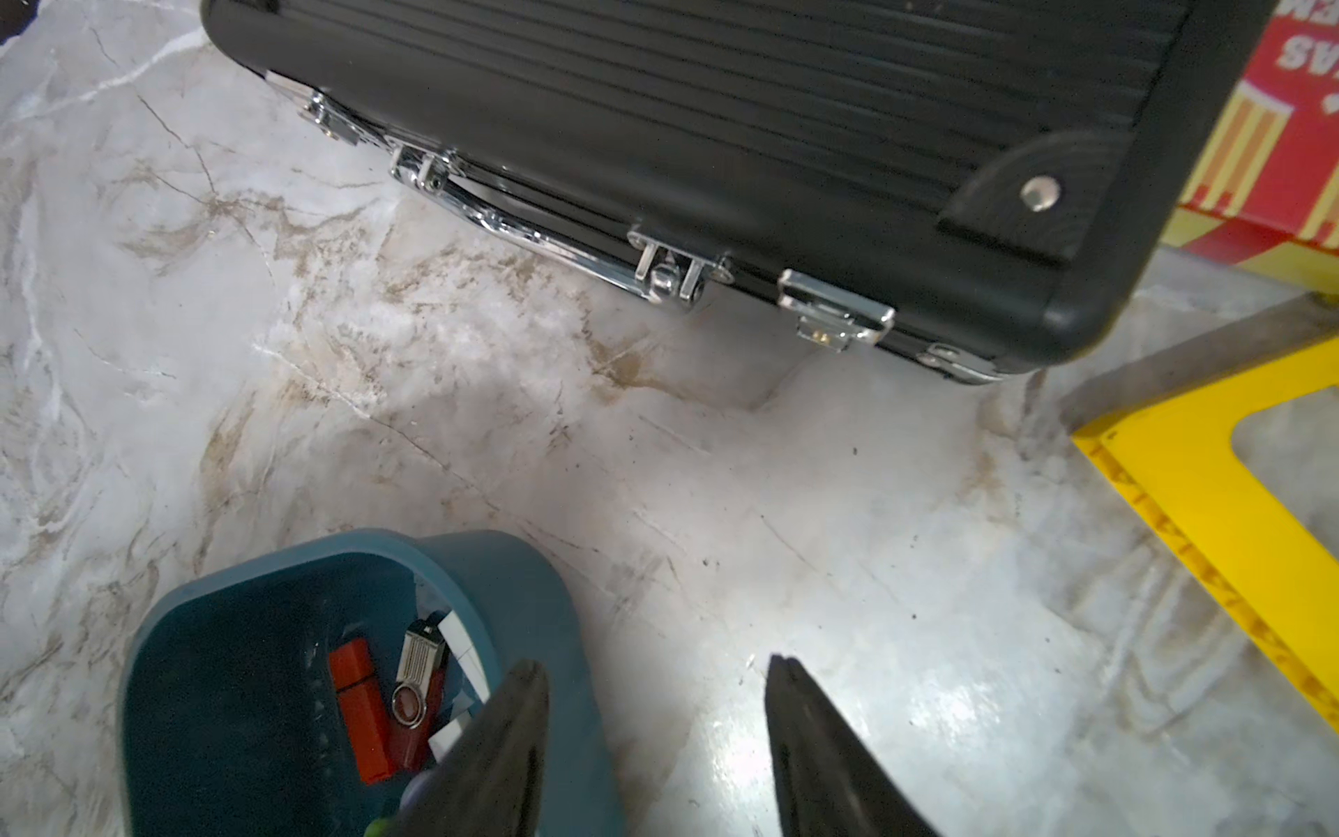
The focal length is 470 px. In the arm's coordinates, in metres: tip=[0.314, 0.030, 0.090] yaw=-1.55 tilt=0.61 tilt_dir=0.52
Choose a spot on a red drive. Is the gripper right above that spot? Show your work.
Red drive: pixel (351, 660)
Where the gripper would land: (731, 583)
Gap right in the image ≈ -0.165 m
Gap up in the image ≈ -0.043 m
Image right, in the arm's axes = (cos(yaw), sin(yaw)) = (cos(-1.55), sin(-1.55)) = (0.021, -1.000)
Image up, in the arm's axes = (-sin(yaw), cos(yaw)) = (1.000, 0.021)
Move = gap right × image right + gap up × image up = -0.165 × (0.021, -1.000) + (-0.043) × (1.000, 0.021) = (-0.046, 0.164) m
New position = tip + move = (0.314, 0.030) + (-0.046, 0.164) = (0.268, 0.194) m
Distance to move = √((-0.046)² + 0.164²) = 0.170 m
Lined up (within 0.02 m)? 0.170 ≥ 0.02, so no
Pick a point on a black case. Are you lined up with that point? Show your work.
Black case: pixel (825, 137)
Where the gripper would land: (731, 583)
Gap right in the image ≈ 0.033 m
Gap up in the image ≈ 0.108 m
Image right, in the arm's axes = (cos(yaw), sin(yaw)) = (cos(-1.55), sin(-1.55)) = (0.021, -1.000)
Image up, in the arm's axes = (-sin(yaw), cos(yaw)) = (1.000, 0.021)
Move = gap right × image right + gap up × image up = 0.033 × (0.021, -1.000) + 0.108 × (1.000, 0.021) = (0.109, -0.031) m
New position = tip + move = (0.314, 0.030) + (0.109, -0.031) = (0.423, -0.001) m
Distance to move = √(0.109² + (-0.031)²) = 0.113 m
Lined up (within 0.02 m)? 0.113 ≥ 0.02, so no
